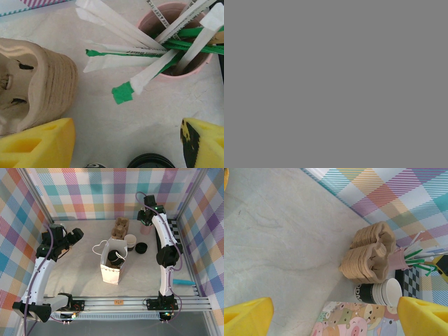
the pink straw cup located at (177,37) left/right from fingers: Right 7.2 cm.
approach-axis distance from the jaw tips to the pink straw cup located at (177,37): 17.0 cm.
